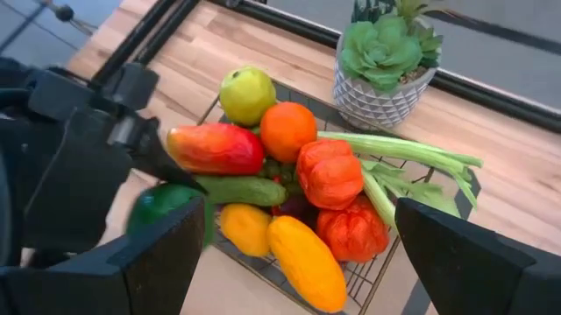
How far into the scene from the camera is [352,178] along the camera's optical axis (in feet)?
0.922

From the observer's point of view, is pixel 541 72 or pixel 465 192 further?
pixel 541 72

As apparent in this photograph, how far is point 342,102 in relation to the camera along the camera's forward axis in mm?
432

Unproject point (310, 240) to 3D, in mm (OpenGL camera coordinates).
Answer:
(34, -80, -285)

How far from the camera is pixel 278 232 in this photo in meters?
0.285

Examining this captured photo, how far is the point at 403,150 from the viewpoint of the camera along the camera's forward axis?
307mm

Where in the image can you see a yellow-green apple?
(246, 94)

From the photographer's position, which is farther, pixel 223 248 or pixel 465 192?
pixel 223 248

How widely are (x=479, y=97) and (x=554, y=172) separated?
14.7cm

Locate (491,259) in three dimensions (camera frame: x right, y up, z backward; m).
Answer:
(0.050, -0.023, -0.065)

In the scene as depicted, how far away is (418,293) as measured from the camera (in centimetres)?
38.4

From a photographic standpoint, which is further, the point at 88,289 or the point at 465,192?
the point at 465,192

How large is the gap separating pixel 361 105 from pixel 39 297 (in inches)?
15.78

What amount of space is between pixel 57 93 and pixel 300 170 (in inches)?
8.52

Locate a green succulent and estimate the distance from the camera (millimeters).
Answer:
(386, 65), 340 millimeters

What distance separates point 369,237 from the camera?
0.289 metres

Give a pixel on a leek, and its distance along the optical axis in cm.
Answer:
(412, 152), 30.3 cm

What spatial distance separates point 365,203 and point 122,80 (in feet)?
0.834

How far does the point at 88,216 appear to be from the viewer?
0.535 ft

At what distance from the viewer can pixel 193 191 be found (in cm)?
23.7
